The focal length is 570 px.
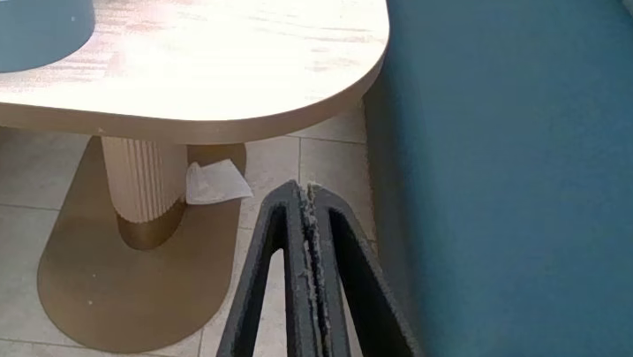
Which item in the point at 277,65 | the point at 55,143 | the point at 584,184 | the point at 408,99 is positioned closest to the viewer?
the point at 277,65

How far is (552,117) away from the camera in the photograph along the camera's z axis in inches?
35.76

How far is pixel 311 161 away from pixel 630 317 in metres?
0.866

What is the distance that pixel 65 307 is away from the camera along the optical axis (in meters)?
1.007

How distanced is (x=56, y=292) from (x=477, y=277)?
30.24 inches

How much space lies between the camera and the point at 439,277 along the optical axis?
2.240 ft

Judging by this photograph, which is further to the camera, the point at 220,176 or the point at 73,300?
the point at 220,176

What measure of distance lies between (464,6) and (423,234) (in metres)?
0.561

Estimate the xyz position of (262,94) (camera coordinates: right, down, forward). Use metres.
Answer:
(-0.037, -0.055, 0.380)

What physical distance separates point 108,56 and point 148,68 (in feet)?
0.104

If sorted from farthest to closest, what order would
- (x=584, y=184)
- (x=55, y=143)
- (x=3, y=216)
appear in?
(x=55, y=143)
(x=3, y=216)
(x=584, y=184)

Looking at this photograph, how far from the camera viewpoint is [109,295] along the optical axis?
3.405 ft

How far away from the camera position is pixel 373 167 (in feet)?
3.566

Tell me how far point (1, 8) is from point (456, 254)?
542 mm

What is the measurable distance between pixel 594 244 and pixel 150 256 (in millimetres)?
777

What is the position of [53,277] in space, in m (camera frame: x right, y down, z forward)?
(-0.512, 0.191, 1.047)

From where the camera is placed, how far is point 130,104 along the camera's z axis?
1.165 feet

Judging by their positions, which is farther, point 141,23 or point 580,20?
point 580,20

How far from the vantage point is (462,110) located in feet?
2.930

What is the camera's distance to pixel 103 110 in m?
0.348

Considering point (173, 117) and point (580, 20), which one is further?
point (580, 20)

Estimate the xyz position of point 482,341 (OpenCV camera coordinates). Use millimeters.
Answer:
(175, 175, 621)

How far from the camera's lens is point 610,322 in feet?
2.143
